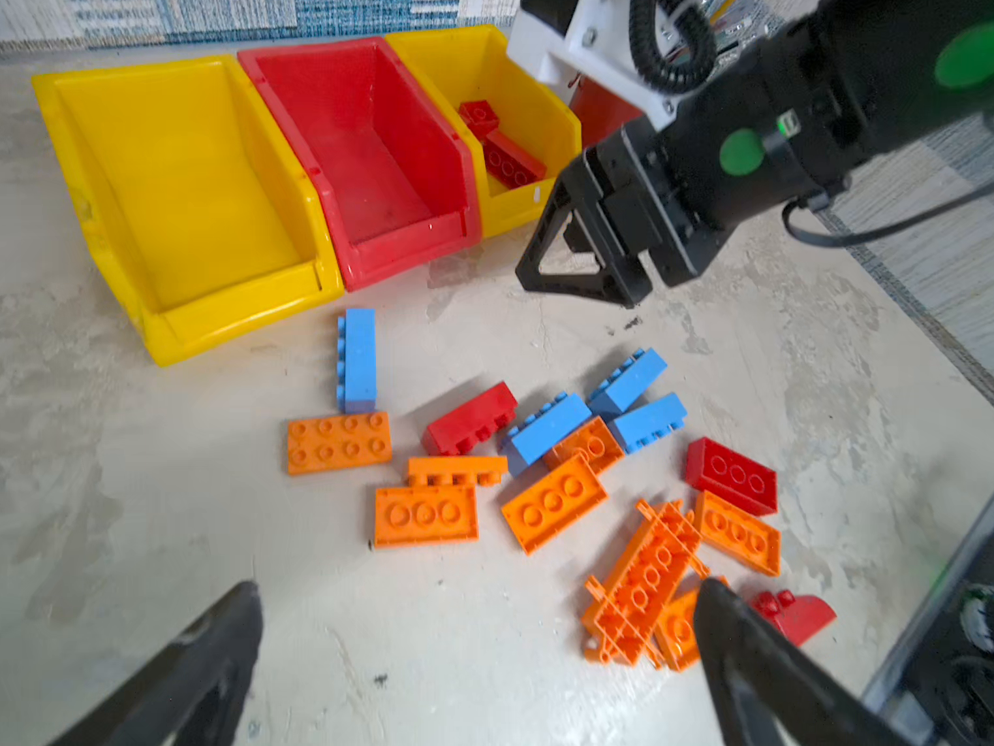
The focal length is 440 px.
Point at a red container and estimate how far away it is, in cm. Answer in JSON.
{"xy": [381, 153], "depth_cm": 41.9}
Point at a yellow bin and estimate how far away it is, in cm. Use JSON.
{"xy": [194, 199], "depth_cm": 34.6}
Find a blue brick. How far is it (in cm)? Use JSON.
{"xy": [651, 422], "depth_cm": 32.5}
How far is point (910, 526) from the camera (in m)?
0.380
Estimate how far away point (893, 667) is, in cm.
32.0
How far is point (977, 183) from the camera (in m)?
0.485
